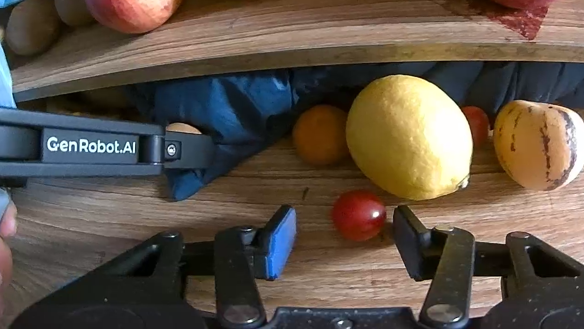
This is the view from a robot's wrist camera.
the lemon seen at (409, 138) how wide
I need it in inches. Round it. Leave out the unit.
2
